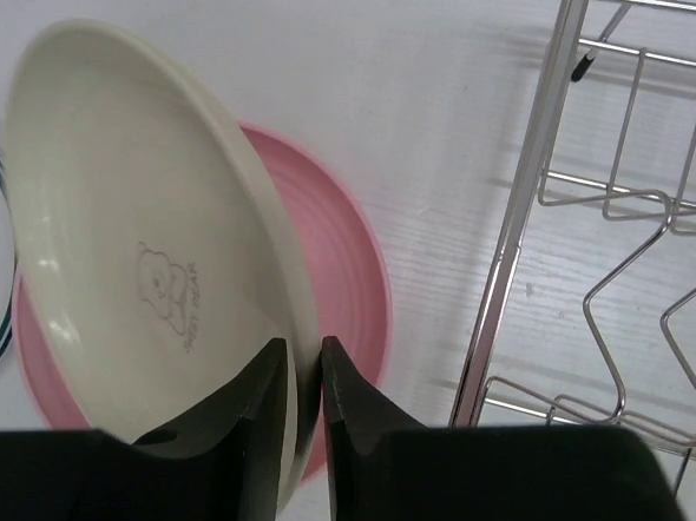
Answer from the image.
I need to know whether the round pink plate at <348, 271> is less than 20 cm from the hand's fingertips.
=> yes
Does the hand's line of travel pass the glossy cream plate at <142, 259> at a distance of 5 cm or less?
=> no
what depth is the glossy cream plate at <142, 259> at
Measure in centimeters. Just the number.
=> 18.4
